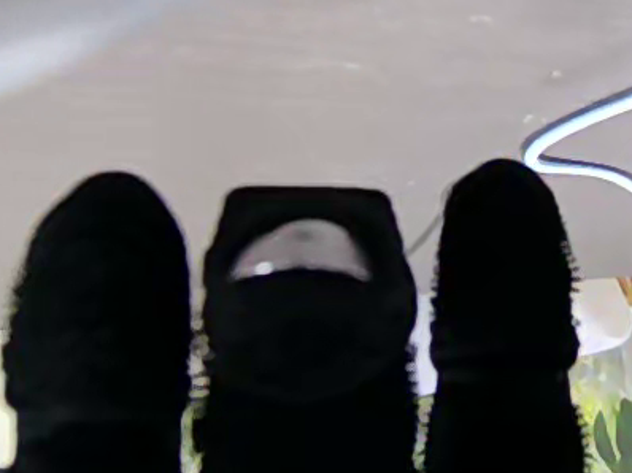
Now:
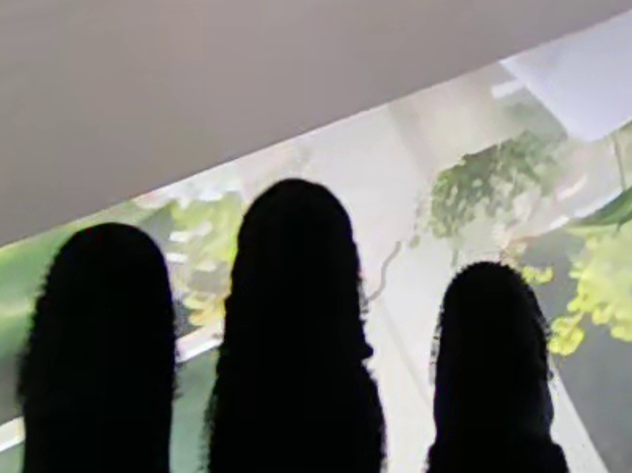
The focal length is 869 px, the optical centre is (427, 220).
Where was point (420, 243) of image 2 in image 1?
hidden
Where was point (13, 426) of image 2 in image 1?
out of view
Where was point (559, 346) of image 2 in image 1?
out of view
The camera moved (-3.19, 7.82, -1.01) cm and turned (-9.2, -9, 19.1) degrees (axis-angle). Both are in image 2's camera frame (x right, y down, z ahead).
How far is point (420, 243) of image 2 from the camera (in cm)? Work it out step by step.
Match in image 1: hidden, so can't triangulate
Estimated depth ~ 56.4 cm
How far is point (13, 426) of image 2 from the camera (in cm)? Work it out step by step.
Match in image 1: out of view, so can't triangulate
Estimated depth ~ 45.0 cm
